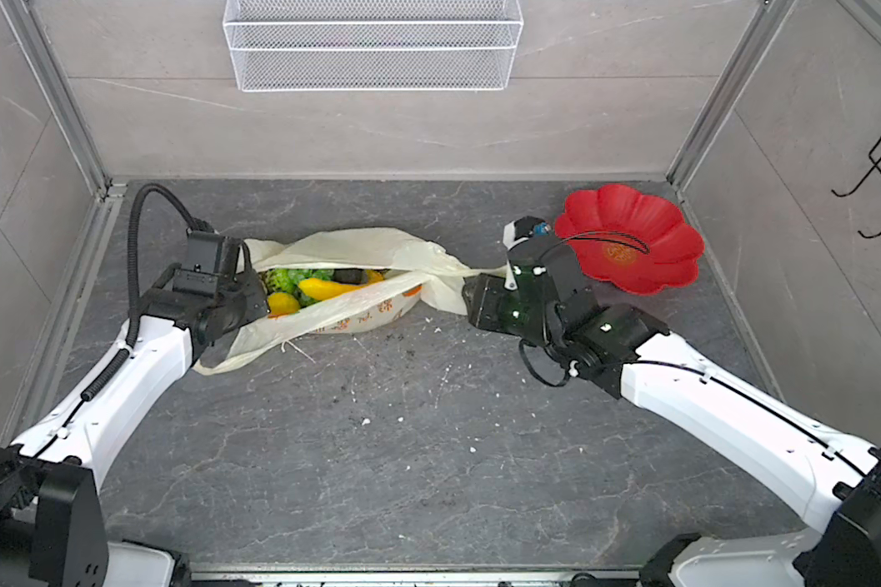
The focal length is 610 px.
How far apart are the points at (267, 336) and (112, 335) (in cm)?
32.6
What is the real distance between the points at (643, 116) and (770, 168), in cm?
23.4
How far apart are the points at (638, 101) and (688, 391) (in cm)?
76.3
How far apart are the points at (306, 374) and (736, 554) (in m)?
0.590
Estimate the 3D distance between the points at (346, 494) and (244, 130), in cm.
68.0
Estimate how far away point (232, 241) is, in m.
0.696
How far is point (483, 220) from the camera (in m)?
1.165
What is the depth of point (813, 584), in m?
0.455
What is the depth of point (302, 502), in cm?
83.6
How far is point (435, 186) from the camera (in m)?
1.216
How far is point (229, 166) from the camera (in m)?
1.248
